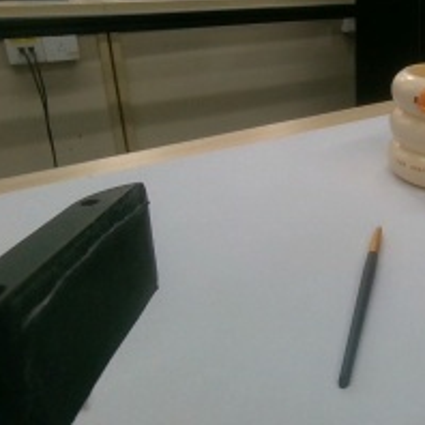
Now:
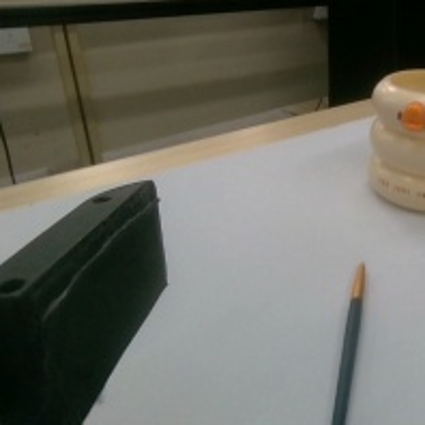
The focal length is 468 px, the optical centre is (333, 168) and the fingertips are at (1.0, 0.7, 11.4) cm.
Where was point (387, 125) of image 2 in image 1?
[405, 110]
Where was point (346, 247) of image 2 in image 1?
[363, 223]
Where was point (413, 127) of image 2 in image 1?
out of view
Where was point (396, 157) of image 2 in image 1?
[412, 139]
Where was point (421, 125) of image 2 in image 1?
out of view
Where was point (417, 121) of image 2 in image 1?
out of view
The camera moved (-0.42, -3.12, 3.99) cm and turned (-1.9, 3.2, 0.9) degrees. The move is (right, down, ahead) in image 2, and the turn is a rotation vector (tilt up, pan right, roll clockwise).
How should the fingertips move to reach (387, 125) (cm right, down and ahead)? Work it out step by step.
Match in image 1: (405, 110)
Lens distortion: small
Without the rotation = (405, 110) rotated by (1.9, -3.2, -0.9) degrees = (378, 94)
Disparity in y = 94 − 125 = -31 px
Pixels from centre = 94 − 168 = -74 px
Depth = (focal length × move down − pixels from centre × move ahead) / disparity = (468 × (-3.12) − (-74) × 3.99) / (-31) = (-1460.16 − (-295.26)) / (-31) = -1164.9 / (-31) = 37.6 cm
Right of the camera = (x − centre x) × depth / focal length = (387 − 333) × 37.6 / 468 = 4.3 cm
Down from the camera = (y − centre y) × depth / focal length = (125 − 168) × 37.6 / 468 = -3.5 cm
From the fingertips = (right, down, depth) − fingertips = (4.3, -3.5, 37.6) − (1.0, 0.7, 11.4) = (3.3, -4.2, 26.2) cm
Between the fingers? no
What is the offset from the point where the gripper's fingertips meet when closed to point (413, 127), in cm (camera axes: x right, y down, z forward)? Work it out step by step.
Match in image 1: out of view, so can't triangulate
Estimated depth ≈ 34.6 cm
Right of the camera = (x − centre x) × depth / focal length = (413 − 333) × 34.6 / 468 = 5.9 cm
Down from the camera = (y − centre y) × depth / focal length = (127 − 168) × 34.6 / 468 = -3.0 cm
From the fingertips = (right, down, depth) − fingertips = (5.9, -3.0, 34.6) − (1.0, 0.7, 11.4) = (4.9, -3.7, 23.2) cm
Between the fingers? no
